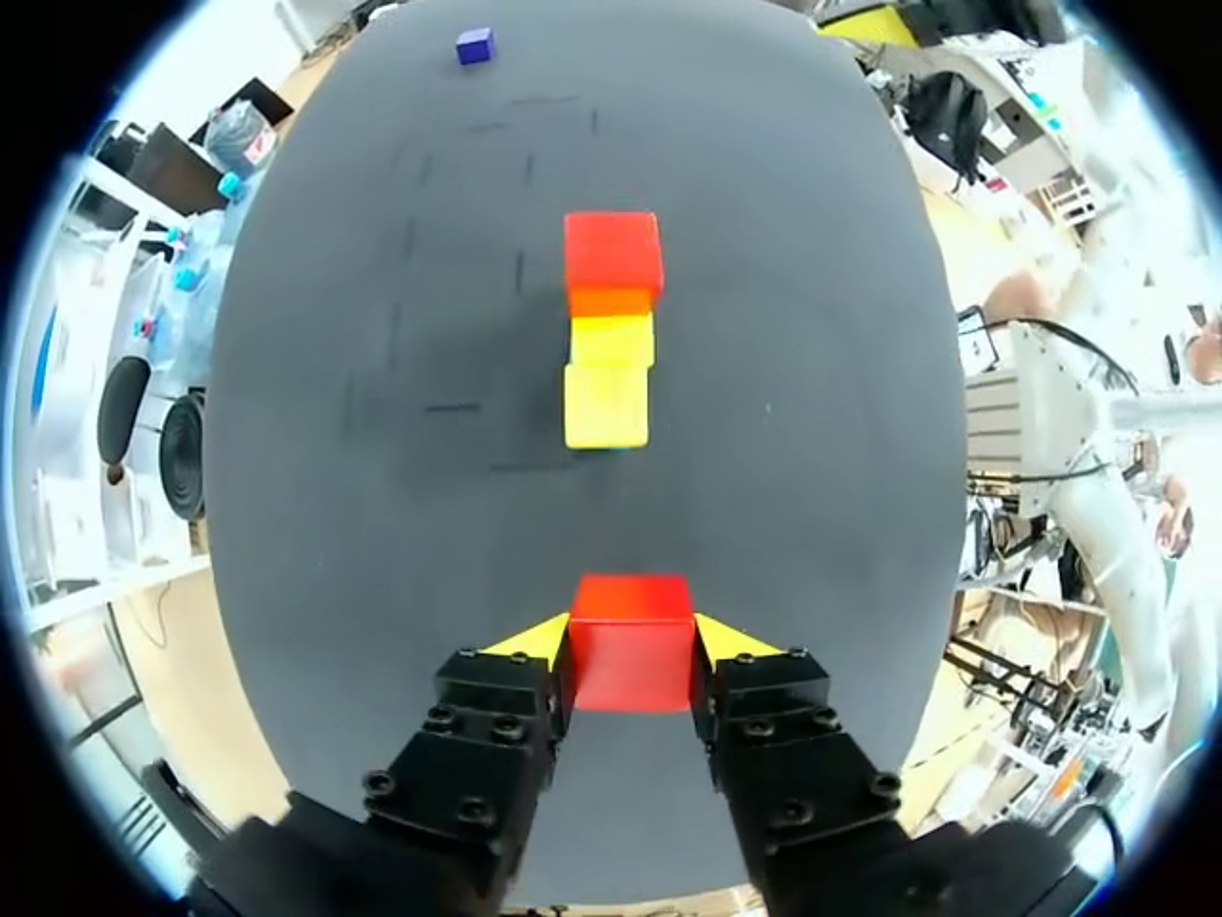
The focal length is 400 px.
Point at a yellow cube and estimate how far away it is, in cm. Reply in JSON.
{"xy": [604, 396], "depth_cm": 14.7}
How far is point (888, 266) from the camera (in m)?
0.259
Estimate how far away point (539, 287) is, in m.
0.229
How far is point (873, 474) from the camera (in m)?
0.257
